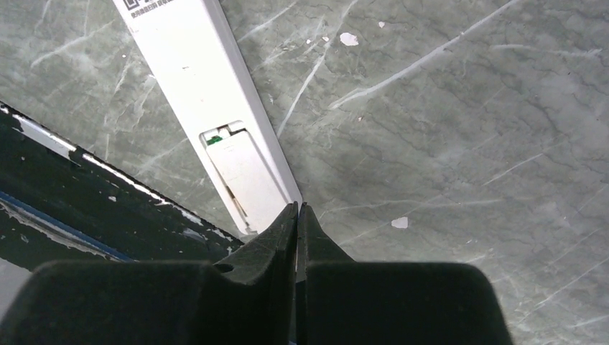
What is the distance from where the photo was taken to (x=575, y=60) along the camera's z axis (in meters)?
0.14

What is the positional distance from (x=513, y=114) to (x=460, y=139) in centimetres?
2.6

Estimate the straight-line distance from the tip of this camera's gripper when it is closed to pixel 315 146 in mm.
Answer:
37

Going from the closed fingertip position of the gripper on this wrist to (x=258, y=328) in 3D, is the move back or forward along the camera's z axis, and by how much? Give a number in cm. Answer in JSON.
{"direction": "back", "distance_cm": 9.3}

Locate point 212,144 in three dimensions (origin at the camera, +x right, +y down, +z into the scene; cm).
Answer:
(-4.6, -1.2, 14.6)

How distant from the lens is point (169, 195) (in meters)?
0.19

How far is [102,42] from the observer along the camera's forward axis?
0.15 meters

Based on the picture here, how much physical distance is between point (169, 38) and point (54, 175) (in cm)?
12.8

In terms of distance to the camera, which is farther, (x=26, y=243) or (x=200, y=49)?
(x=26, y=243)

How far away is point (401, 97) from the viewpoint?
0.495ft

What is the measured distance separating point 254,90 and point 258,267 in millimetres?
97

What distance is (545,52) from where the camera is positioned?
137 millimetres

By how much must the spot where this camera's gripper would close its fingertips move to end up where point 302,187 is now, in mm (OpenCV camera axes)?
(2, -9, 29)

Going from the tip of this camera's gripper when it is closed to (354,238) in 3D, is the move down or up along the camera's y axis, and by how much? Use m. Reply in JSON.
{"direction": "down", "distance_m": 0.023}

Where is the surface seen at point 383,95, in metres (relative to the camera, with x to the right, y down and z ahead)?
(0.036, -0.037, 0.151)

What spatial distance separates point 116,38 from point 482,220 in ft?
0.71

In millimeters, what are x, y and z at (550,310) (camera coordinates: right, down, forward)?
(162, 94, 208)

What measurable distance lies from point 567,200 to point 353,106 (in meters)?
0.13

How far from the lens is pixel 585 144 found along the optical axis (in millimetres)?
155

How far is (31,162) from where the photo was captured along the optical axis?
0.603ft

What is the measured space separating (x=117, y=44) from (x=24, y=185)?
0.12 m

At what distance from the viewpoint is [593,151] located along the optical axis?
0.16 m

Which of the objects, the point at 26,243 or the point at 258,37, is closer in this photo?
the point at 258,37

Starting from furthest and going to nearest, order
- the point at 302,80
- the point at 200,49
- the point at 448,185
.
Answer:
1. the point at 448,185
2. the point at 302,80
3. the point at 200,49

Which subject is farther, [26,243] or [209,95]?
[26,243]

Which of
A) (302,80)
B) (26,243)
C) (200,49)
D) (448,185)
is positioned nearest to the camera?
(200,49)

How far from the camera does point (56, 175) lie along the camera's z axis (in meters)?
0.19
